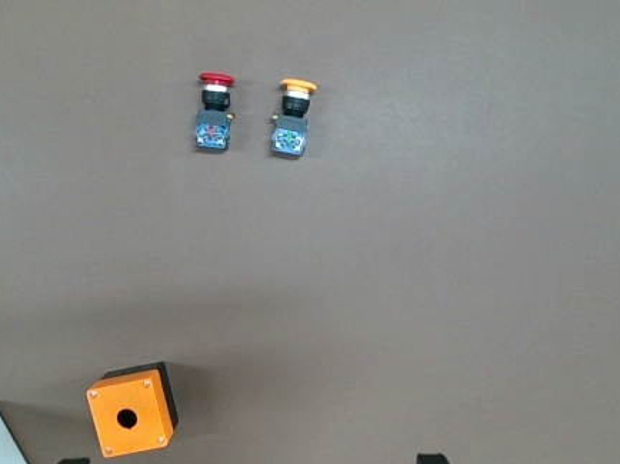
Q1. Say the depth of the red-capped button at pixel (215,112).
A1. Maybe 58.7 cm.

Q2. For this image, determine the depth of the orange box at pixel (133,411).
A2. The orange box at pixel (133,411) sits about 56.7 cm away.

Q3. Is the surface at (433,13) out past 30 cm from the camera? Reply YES or NO.
A3. YES.

Q4. I want to know how far the surface at (532,291) is from the camera.
A4. The camera is 63.9 cm from the surface at (532,291).

Q5. What is the depth value of the surface at (450,173)?
A5. It's 62.6 cm away.

Q6. Find the distance between the surface at (340,287) and the camera.
A6. Its depth is about 63.1 cm.

Q7. How far back from the lens is the surface at (517,99)?
A7. 62.3 cm.

